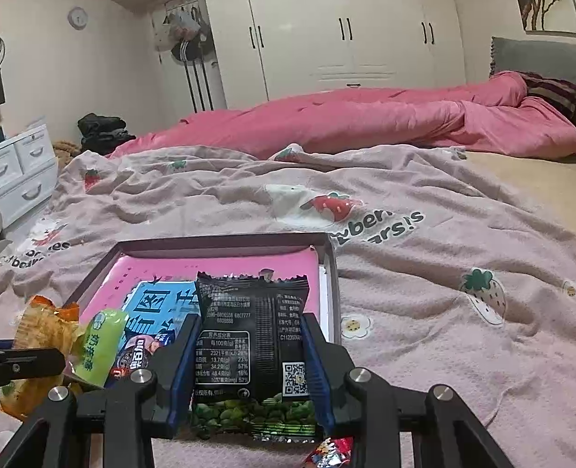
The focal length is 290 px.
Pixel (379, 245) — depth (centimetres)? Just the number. 32.0
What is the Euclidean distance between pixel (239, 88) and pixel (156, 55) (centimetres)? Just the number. 136.0
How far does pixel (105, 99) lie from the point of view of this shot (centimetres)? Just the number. 201.9
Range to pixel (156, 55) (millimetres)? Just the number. 2657
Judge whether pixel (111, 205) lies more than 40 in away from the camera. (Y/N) N
